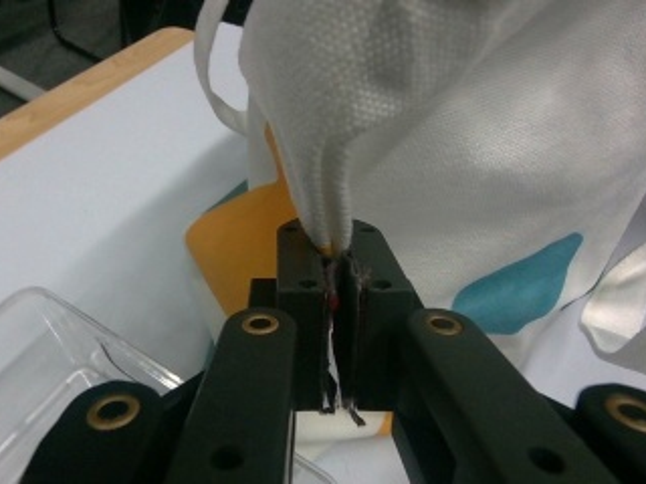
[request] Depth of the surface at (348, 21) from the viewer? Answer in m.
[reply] Roughly 0.08 meters
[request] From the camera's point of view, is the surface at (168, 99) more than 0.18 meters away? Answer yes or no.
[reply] Yes
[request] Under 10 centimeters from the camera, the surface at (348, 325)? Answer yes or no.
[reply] Yes
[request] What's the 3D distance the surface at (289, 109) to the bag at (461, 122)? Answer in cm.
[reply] Roughly 8 centimeters
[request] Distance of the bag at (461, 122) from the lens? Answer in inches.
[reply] Roughly 6 inches
